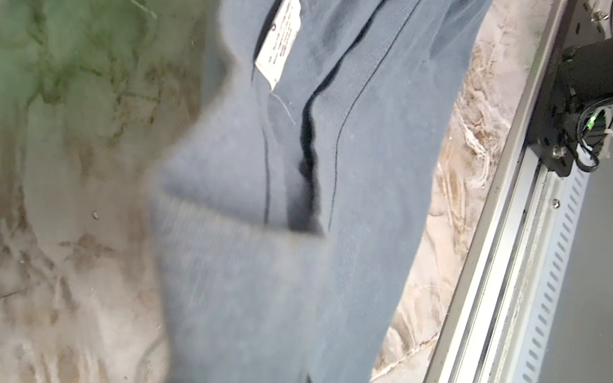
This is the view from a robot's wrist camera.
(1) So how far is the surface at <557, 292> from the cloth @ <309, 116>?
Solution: Roughly 35.3 cm
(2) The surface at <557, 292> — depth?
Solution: Roughly 38.5 cm
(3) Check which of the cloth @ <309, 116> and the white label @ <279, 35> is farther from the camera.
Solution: The cloth
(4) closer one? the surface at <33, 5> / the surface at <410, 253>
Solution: The surface at <33, 5>
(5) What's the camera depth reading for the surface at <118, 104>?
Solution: Roughly 16.0 cm
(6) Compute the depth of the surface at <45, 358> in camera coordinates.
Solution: Roughly 14.5 cm
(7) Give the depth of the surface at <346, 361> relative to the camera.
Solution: Roughly 21.9 cm
